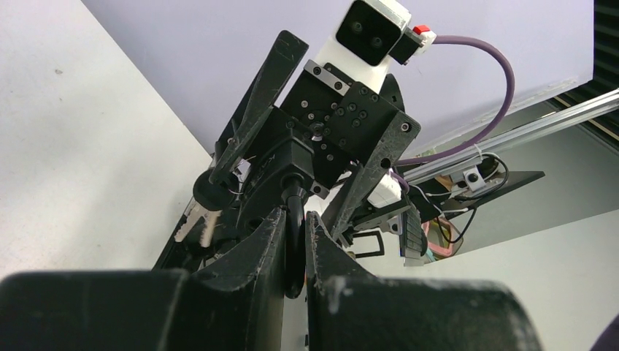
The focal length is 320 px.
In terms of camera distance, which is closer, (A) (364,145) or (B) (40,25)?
(A) (364,145)

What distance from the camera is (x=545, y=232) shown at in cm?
243.7

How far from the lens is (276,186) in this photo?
19.0 centimetres

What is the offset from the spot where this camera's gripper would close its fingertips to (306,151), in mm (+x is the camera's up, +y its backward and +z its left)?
(36, -65, -4)

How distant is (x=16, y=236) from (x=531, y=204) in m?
3.224

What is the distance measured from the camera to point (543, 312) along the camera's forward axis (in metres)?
2.045

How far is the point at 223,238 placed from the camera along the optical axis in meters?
0.542

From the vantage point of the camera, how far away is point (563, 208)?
2.534 m

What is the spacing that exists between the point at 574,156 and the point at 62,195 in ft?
12.132

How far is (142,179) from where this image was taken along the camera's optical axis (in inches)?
23.06

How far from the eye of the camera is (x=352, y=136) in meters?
0.247

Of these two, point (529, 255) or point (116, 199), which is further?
point (529, 255)

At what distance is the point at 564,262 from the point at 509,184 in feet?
7.133

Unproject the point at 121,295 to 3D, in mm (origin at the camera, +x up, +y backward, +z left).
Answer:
(-12, -32, 19)

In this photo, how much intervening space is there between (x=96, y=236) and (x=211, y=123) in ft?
1.347

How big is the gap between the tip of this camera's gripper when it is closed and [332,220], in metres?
0.065

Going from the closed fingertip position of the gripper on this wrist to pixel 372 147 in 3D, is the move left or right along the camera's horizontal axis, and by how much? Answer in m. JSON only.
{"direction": "right", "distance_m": 0.053}

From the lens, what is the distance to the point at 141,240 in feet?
1.749

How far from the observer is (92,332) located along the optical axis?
0.099ft

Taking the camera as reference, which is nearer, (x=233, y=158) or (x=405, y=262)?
(x=233, y=158)

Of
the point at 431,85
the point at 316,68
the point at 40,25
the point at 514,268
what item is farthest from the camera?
the point at 514,268

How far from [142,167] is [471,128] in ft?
2.655

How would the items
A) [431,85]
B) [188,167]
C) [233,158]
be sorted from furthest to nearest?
[431,85] → [188,167] → [233,158]

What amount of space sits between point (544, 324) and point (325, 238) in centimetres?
257.8

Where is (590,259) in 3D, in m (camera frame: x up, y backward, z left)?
(-0.557, -2.185, -1.976)

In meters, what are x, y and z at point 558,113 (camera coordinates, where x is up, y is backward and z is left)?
(0.151, -0.717, -0.575)

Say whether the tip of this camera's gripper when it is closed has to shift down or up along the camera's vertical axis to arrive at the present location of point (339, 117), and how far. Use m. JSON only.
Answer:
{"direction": "up", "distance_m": 0.065}
